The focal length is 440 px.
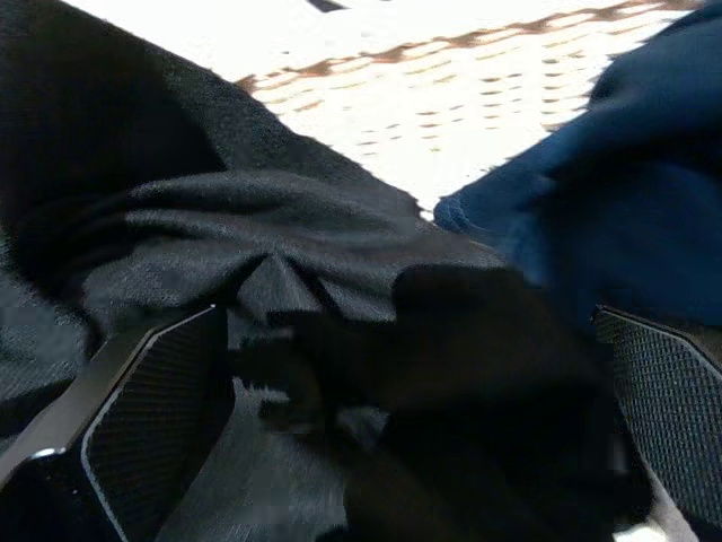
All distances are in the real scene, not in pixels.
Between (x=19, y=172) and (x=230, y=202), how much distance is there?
0.059m

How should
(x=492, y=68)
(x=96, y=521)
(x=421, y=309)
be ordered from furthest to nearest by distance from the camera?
1. (x=492, y=68)
2. (x=421, y=309)
3. (x=96, y=521)

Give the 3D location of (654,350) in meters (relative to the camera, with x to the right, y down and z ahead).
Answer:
(0.057, 0.014, 0.084)

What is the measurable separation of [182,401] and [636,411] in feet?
0.298

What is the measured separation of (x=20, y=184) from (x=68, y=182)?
1.2cm

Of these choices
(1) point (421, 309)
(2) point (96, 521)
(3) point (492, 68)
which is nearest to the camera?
(2) point (96, 521)

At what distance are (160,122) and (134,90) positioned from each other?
0.010 m

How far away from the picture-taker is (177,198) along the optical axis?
0.393ft

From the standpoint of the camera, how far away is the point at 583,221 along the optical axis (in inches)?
4.38

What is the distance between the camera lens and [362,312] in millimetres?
101

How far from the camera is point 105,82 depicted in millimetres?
115

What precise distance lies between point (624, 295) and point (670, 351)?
3.3 cm

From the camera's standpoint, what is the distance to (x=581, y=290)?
0.366 feet

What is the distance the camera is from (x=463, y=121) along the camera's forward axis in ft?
0.509

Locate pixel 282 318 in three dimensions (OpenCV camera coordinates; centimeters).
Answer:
(-1.8, 1.0, 10.4)

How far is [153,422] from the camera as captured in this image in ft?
0.261

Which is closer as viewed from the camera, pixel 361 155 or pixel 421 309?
pixel 421 309

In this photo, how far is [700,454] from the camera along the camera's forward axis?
0.074 metres

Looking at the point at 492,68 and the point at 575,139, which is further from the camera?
the point at 492,68

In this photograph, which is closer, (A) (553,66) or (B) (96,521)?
(B) (96,521)

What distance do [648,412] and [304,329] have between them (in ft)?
0.236

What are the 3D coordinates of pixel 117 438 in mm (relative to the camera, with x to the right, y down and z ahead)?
(-38, 25, 69)

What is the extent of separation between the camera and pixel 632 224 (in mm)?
109
